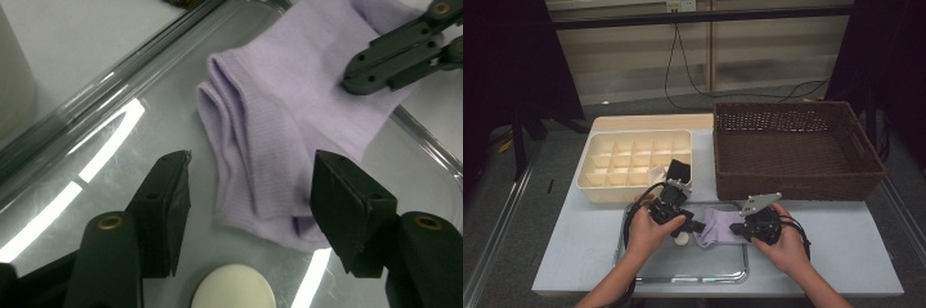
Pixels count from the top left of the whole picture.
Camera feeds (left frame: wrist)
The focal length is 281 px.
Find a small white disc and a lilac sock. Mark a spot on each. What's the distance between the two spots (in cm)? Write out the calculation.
Small white disc: at (231, 290), depth ≈ 11.0 cm
Lilac sock: at (284, 129), depth ≈ 10.5 cm
Gap across the image ≈ 6.6 cm
Depth gap = 11.0 - 10.5 = 0.5 cm
Straight-line distance = √(gap across the image² + depth gap²) = √(6.6² + 0.5²) = 6.6 cm
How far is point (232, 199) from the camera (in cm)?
12.3
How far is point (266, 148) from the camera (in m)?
0.104
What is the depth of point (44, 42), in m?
0.119
